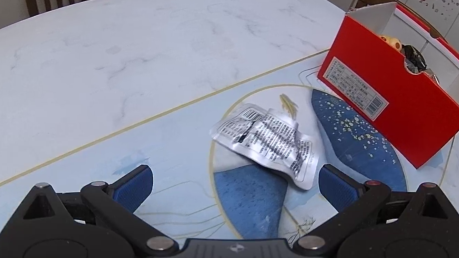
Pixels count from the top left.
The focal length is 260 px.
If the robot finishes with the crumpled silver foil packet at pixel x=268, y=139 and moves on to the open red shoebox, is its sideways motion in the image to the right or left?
right
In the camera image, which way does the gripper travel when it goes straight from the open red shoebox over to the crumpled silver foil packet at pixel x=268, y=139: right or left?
left
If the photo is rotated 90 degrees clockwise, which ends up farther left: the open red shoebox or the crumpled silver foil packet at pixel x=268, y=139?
the crumpled silver foil packet
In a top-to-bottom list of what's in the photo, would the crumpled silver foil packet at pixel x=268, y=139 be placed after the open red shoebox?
yes
